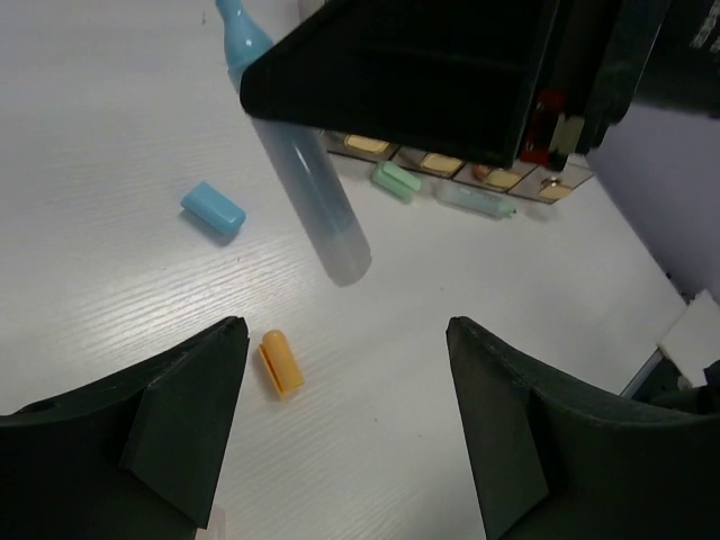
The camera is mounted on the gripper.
- Depth comparison between pixel (348,177) and pixel (25,114): which is farther?
[A] pixel (348,177) [B] pixel (25,114)
- [A] pixel (348,177)
- Depth comparison between pixel (167,293) and pixel (663,81): which is farther?
[A] pixel (663,81) [B] pixel (167,293)
- [B] pixel (167,293)
- Depth comparison between pixel (138,23) and pixel (222,440): which is farther?
[A] pixel (222,440) [B] pixel (138,23)
- [B] pixel (138,23)
- Could you estimate how far pixel (55,98) is from the camera?
[A] 0.586 metres [B] 0.306 metres [C] 1.121 metres [D] 0.160 metres
- [B] 0.306 metres
- What is the Euclidean distance between pixel (348,177) and pixel (167,293)?
[A] 0.193 metres [B] 0.366 metres
- [A] 0.193 metres
